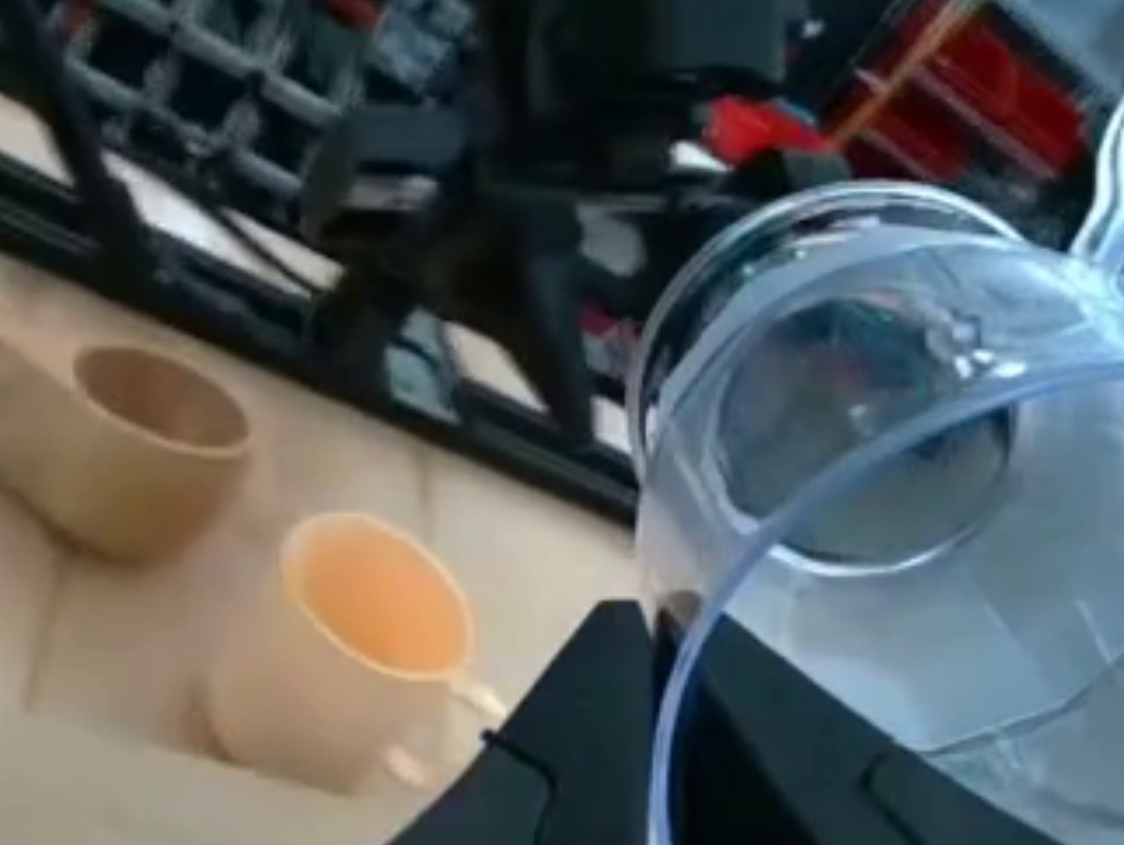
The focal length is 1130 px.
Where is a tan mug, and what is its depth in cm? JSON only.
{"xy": [95, 427], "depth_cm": 46.0}
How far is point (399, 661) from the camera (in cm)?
46.2
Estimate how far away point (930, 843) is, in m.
0.06
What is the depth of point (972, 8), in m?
4.46
